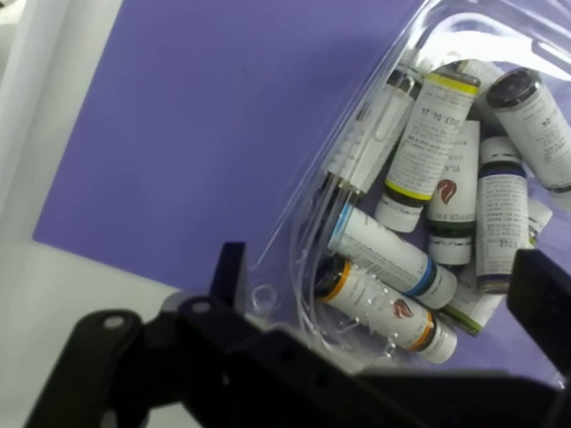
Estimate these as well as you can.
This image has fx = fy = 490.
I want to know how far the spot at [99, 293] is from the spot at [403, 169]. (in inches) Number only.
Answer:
6.1
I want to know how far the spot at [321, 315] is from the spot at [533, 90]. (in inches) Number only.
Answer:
5.6
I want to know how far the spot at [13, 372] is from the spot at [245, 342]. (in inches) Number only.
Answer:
7.3
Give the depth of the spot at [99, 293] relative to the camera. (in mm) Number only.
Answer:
235
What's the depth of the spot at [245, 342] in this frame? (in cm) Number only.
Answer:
9.7
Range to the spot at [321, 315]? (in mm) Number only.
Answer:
245
